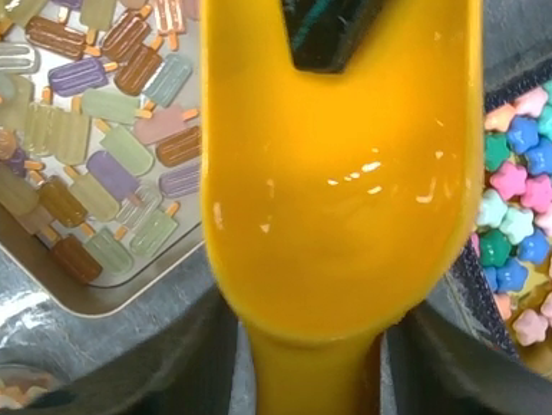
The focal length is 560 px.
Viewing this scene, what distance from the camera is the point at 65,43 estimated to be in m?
0.292

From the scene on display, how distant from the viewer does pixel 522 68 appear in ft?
1.128

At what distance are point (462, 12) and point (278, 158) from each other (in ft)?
0.168

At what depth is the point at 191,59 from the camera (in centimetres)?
30.8

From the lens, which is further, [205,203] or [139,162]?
[139,162]

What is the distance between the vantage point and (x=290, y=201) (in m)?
0.125

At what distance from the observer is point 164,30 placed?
0.990ft

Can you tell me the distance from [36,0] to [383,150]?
23.7cm

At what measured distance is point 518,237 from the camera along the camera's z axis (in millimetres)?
343

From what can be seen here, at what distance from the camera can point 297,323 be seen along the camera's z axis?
0.105 metres

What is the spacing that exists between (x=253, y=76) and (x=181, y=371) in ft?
0.227

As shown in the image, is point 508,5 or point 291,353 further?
point 508,5

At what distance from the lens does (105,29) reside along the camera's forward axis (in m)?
0.296

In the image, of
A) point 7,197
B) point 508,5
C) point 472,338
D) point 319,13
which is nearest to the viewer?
point 472,338

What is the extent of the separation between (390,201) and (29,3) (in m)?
0.247

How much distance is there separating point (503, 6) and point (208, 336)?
0.317m

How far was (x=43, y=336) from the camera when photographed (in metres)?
0.315

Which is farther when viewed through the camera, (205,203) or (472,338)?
(205,203)

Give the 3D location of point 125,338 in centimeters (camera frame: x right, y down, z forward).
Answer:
(-8.5, 7.4, 32.4)

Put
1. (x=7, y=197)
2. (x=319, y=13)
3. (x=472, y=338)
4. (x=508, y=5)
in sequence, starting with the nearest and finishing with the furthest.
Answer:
(x=472, y=338)
(x=319, y=13)
(x=7, y=197)
(x=508, y=5)

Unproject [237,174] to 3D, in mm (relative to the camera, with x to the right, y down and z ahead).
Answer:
(-8, -7, 127)

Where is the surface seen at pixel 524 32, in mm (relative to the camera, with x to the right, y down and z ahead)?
(157, -111, 344)

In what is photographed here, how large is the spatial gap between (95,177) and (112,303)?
6.8cm
